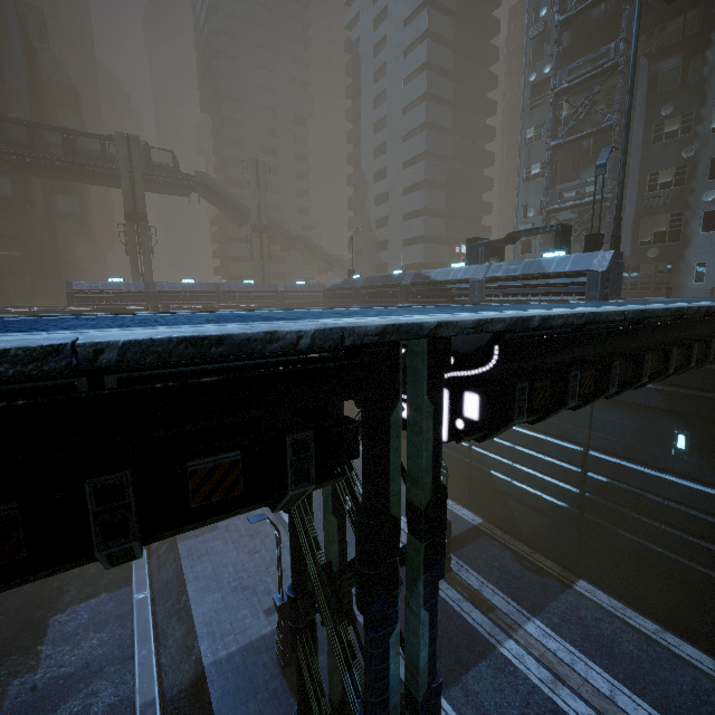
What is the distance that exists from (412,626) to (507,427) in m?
3.14

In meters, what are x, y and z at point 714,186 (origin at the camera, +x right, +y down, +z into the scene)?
(21.08, -10.13, 21.11)

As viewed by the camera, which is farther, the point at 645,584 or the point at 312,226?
the point at 312,226

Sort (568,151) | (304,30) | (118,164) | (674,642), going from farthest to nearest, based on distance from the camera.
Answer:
(304,30) > (118,164) > (568,151) > (674,642)

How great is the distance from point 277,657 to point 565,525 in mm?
13103

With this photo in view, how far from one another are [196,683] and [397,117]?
51710 mm

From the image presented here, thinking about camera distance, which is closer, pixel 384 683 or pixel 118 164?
pixel 384 683

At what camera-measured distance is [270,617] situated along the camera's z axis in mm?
14062

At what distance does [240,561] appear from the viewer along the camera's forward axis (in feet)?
56.1

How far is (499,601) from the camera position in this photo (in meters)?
14.6

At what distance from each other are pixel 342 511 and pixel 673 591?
14331 mm

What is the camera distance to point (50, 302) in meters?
47.3

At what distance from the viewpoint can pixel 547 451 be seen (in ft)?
53.8

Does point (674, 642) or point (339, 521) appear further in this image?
point (674, 642)

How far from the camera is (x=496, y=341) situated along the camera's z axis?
4258 millimetres

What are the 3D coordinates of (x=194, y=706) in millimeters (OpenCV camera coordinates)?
(-5261, 11299, 11570)

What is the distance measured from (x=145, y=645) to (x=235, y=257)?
5505 centimetres

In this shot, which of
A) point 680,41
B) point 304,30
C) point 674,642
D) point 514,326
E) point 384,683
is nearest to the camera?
point 514,326

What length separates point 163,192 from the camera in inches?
1811

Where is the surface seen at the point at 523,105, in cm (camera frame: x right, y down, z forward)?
(1385, -2103, 2984)

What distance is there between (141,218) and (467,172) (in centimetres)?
3851

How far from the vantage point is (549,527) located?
16.9 m

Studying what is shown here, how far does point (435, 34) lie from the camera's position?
38.9m
